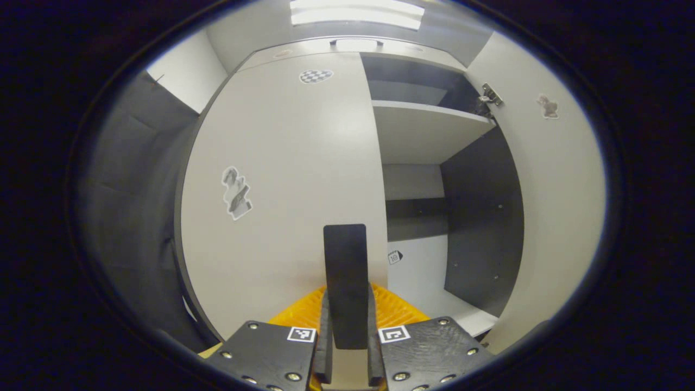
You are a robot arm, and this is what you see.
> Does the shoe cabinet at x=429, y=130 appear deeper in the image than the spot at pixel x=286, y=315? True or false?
true
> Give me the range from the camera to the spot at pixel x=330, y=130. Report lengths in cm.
approximately 16.6 cm
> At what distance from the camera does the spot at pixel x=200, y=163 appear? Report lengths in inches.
approximately 6.7 in
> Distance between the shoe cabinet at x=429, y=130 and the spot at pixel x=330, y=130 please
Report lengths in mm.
approximately 212 mm
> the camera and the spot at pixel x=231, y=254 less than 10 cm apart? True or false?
false
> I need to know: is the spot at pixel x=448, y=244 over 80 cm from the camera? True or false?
false
